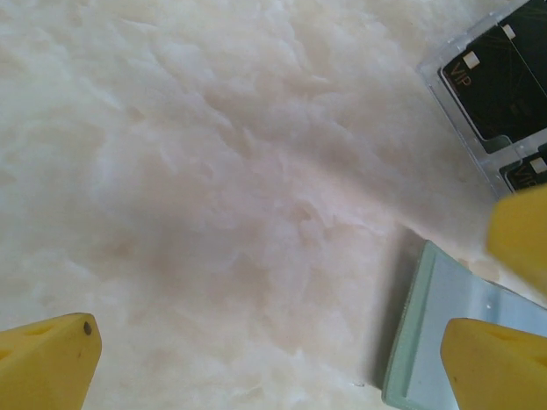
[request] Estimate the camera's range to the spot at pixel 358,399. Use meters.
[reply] Close to 0.207 meters.
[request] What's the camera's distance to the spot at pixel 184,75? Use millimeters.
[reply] It's roughly 228 millimeters from the lens.
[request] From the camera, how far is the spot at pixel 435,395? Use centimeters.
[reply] Maybe 22.1 centimeters.
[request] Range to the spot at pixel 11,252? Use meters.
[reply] 0.170 meters.
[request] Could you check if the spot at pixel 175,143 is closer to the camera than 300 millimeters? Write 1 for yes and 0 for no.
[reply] 1
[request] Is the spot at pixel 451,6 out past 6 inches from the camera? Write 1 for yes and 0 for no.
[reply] 1
